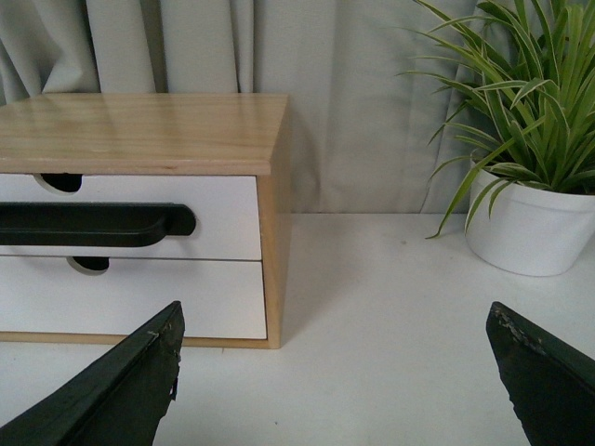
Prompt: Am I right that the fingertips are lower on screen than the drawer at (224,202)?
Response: Yes.

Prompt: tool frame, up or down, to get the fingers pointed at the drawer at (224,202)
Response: You'd move down.

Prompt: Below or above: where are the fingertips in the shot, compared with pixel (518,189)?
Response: The fingertips appear below pixel (518,189) in the shot.

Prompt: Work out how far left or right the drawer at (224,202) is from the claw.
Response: That's 6.8 cm left.

